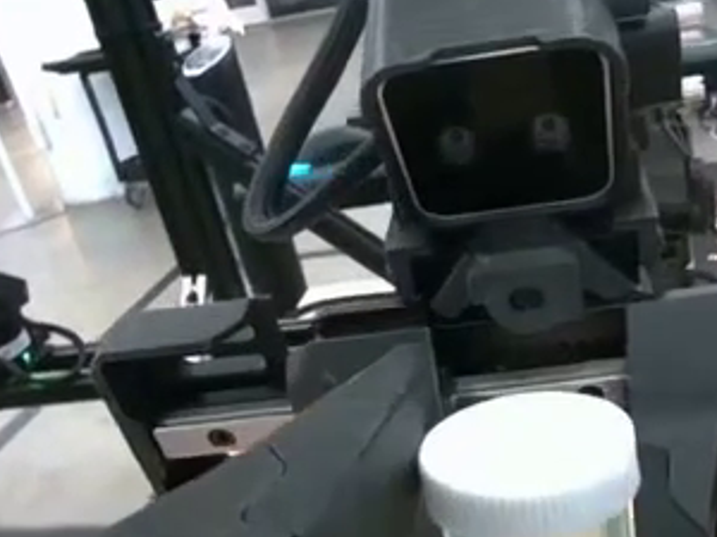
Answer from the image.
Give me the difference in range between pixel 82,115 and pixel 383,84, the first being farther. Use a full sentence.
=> The additional distance from the camera to pixel 82,115, beyond pixel 383,84, is 4.134 m.
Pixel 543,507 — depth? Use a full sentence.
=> Pixel 543,507 lies at roughly 0.084 m from the camera.
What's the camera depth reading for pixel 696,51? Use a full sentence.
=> The camera is separated from pixel 696,51 by 0.839 m.
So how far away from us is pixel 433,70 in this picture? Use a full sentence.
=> The photo places pixel 433,70 at a depth of 0.140 m.
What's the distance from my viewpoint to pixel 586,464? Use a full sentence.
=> From the viewpoint of this photo, pixel 586,464 is 0.087 m away.
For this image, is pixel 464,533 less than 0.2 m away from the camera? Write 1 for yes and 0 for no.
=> 1
